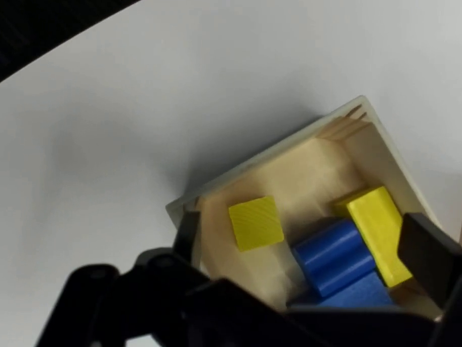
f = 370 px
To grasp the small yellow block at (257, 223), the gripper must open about 31mm.
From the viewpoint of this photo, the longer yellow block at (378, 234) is 235mm away.
